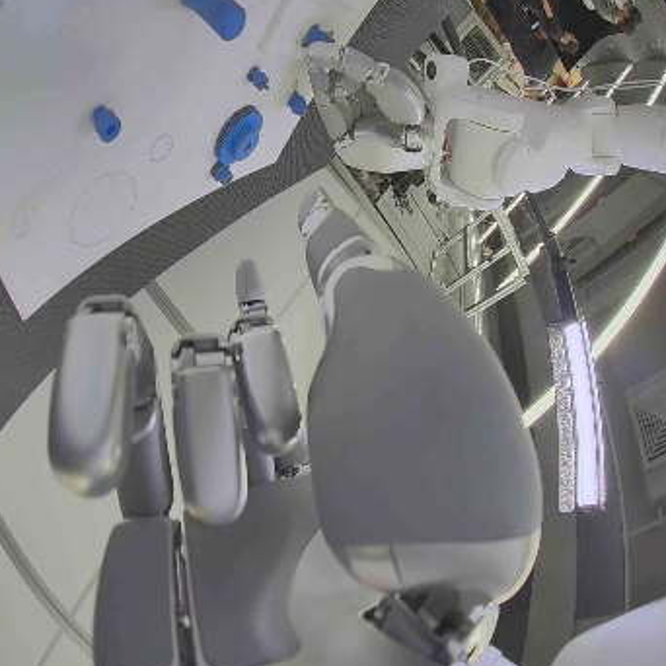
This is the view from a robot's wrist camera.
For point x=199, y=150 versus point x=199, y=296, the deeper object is point x=199, y=296.
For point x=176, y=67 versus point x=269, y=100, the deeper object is point x=269, y=100.
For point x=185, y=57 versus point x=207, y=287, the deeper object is point x=207, y=287.
